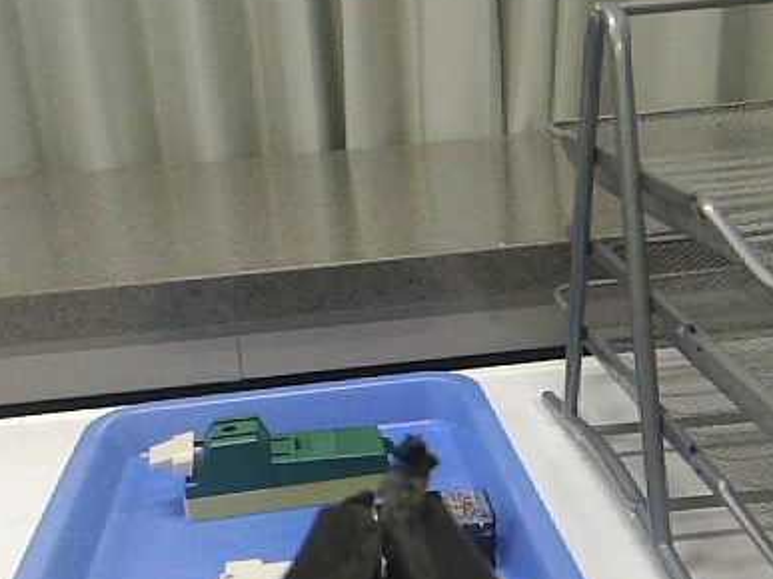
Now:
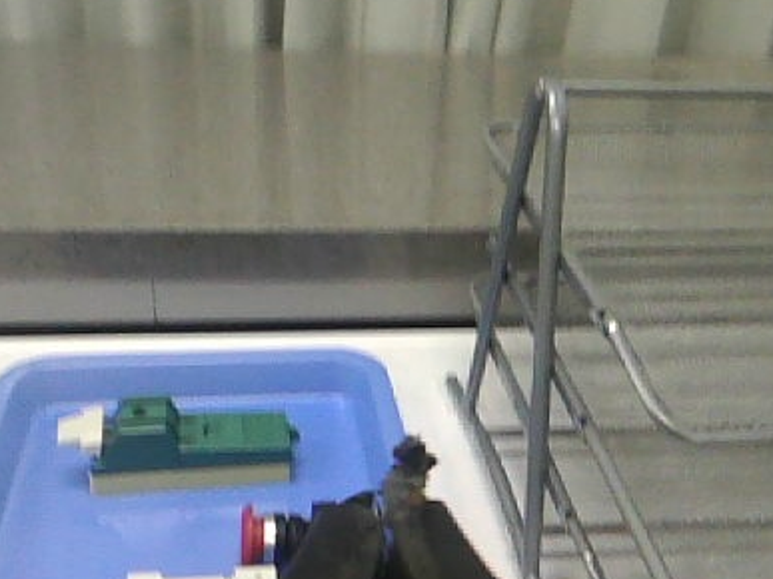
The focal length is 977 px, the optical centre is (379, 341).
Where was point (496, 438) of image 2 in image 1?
[609, 435]
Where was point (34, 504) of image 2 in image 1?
[129, 531]
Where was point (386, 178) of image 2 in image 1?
[458, 219]
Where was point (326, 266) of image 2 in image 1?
[407, 298]
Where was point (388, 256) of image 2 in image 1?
[468, 281]
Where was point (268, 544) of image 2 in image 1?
hidden
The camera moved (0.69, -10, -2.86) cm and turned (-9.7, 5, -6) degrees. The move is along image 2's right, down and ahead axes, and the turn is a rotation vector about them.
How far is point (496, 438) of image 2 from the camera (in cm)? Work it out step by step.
Same point in image 1: (609, 435)
Lens distortion: small
Without the rotation = (609, 435) rotated by (9.7, -5, 6) degrees = (518, 288)
Shift in y = 288 - 438 = -150 px
Pixels from centre = 288 - 341 = -53 px
Depth = (focal length × move down - pixels from centre × move ahead) / shift = (977 × (-10) - (-53) × (-2.86)) / (-150) = (-9770 - 151.58) / (-150) = -9921.58 / (-150) = 66.1 cm
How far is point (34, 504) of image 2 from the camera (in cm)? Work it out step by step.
Same point in image 1: (129, 531)
Lens distortion: small
Without the rotation = (129, 531) rotated by (9.7, -5, 6) degrees = (30, 334)
Shift in y = 334 - 504 = -170 px
Pixels from centre = 334 - 341 = -7 px
Depth = (focal length × move down - pixels from centre × move ahead) / shift = (977 × (-10) - (-7) × (-2.86)) / (-170) = (-9770 - 20.02) / (-170) = -9790.02 / (-170) = 57.6 cm
